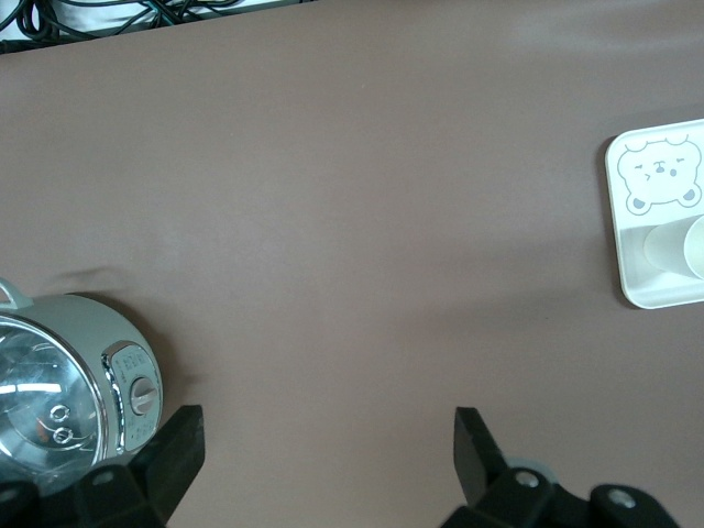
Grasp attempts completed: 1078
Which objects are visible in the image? A cooking appliance, a tray, a cup, cables and black gripper fingers.
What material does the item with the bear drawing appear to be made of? It appears to be made of plastic.
Estimate depth: the tray at (616,220). Measure in m. A rough figure will do. Just the number. 0.52
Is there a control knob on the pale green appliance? Yes, the appliance has a control knob on its front panel.
Along the viewing direction, how far away is the cup at (671,248)? Measure in m. A rough figure will do. Just the number. 0.47
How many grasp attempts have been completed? 1078 grasp attempts
